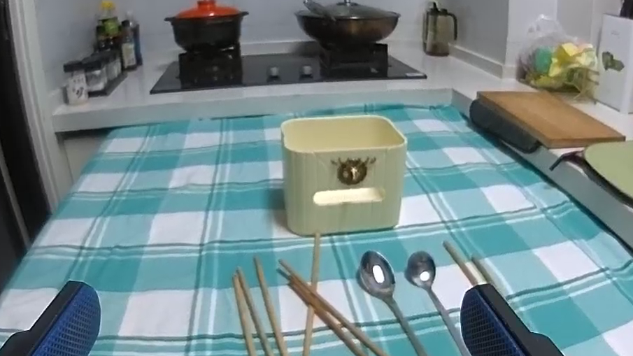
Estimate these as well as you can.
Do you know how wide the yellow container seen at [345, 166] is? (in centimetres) I'd estimate 16.1 cm.
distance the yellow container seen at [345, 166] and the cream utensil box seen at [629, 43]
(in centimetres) Roughly 90.0 cm.
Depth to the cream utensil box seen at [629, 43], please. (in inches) Roughly 31.3 in.
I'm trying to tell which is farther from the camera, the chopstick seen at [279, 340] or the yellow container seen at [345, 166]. My answer is the yellow container.
